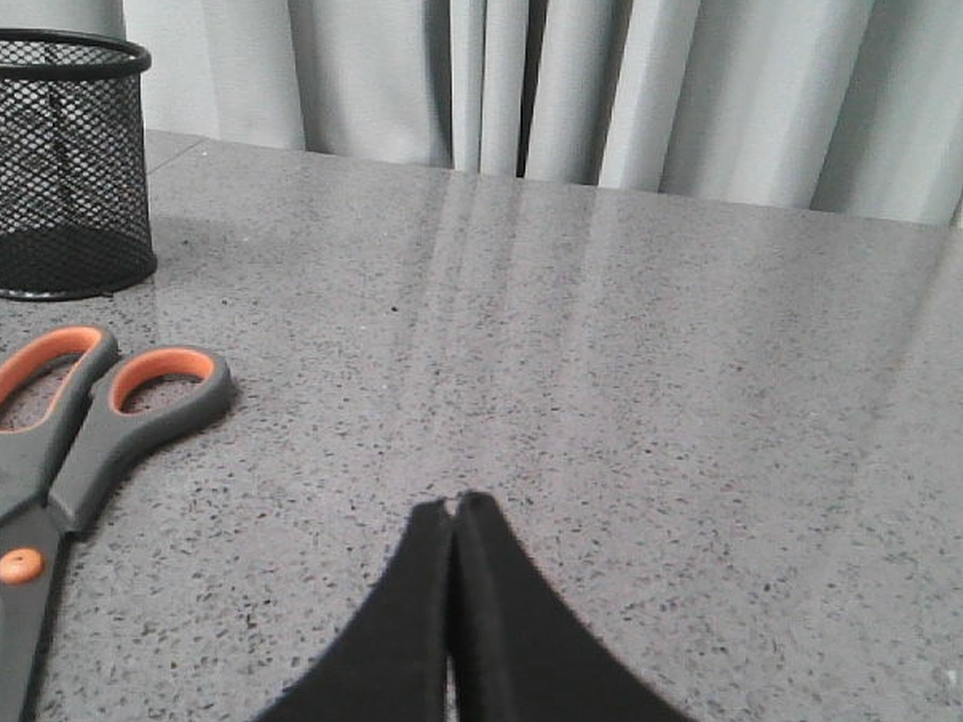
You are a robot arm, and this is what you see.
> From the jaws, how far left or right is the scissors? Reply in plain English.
The left/right displacement of the scissors relative to the tool tip is 11.5 centimetres to the left.
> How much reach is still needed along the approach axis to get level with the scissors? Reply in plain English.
Depth-wise, along the approach, the scissors lies in front of the fingers by 10.4 centimetres.
